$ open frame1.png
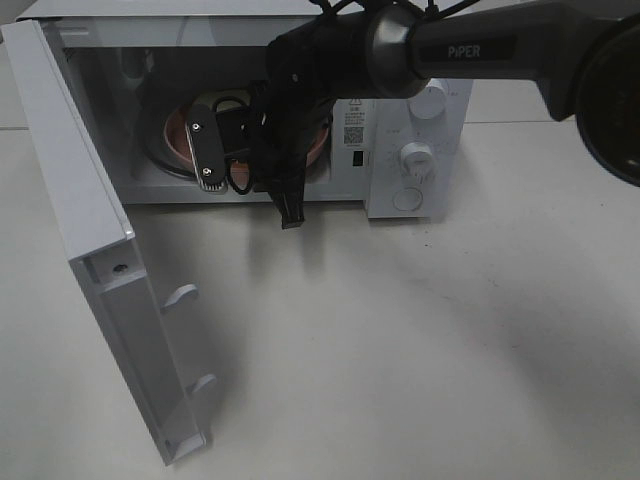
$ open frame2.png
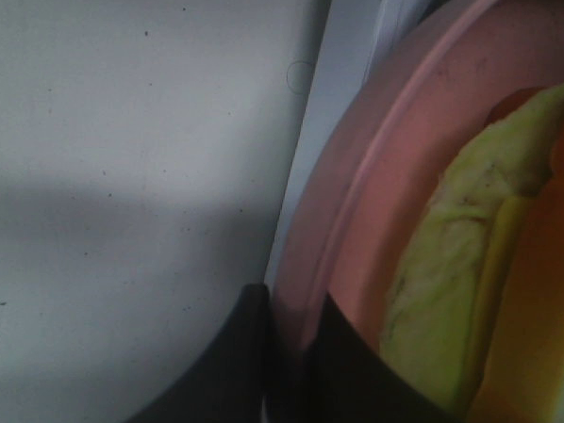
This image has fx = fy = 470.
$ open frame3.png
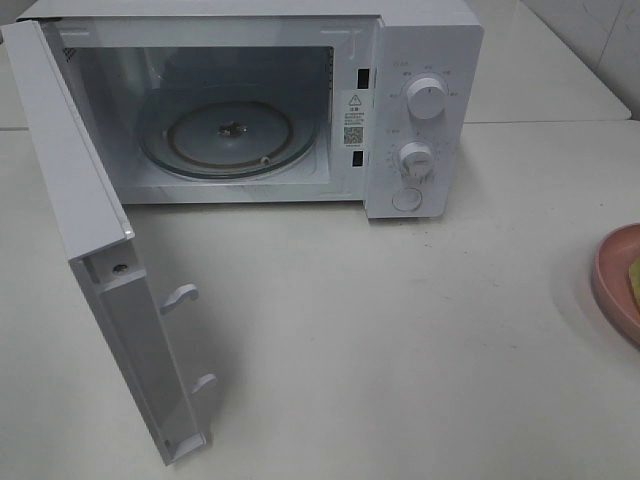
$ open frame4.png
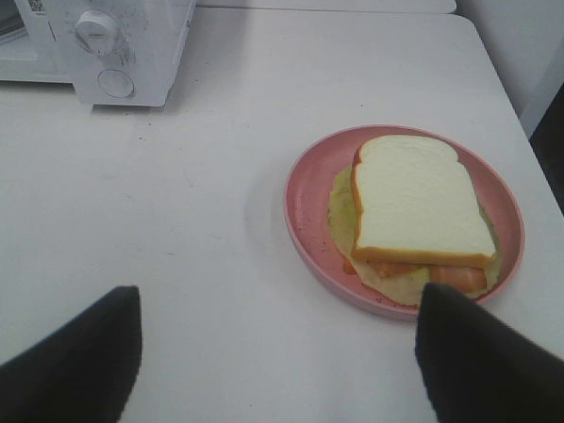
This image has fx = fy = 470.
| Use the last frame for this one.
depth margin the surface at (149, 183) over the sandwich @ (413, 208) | 7.7cm |
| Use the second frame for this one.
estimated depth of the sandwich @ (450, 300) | 12.6cm |
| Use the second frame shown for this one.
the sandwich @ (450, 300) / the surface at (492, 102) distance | 5.7cm |
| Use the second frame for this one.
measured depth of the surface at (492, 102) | 13.4cm |
